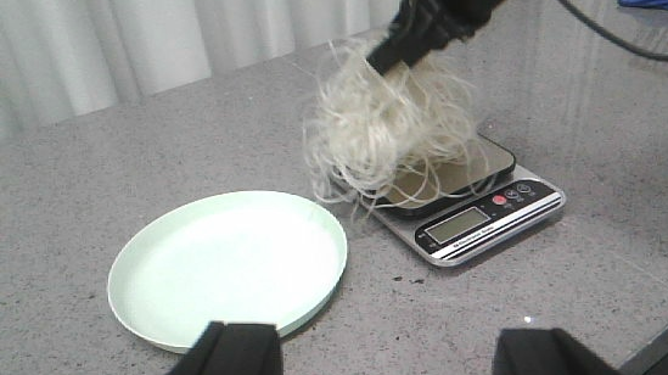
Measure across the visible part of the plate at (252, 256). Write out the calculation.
Real size ≈ 18.0 cm
Opposite edges: (108, 288), (345, 249)
Size in the image = √((345 − 108)² + (288 − 249)²) = 240 px
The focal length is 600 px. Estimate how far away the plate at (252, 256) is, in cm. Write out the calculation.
Distance = focal length × real size / size in the image = 600 × 18.0 / 240 = 45.0 cm
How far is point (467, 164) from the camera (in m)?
0.537
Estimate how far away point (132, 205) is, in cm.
57.6
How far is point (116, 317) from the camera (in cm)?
45.4
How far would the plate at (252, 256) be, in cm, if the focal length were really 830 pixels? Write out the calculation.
Distance = focal length × real size / size in the image = 830 × 18.0 / 240 = 62.2 cm
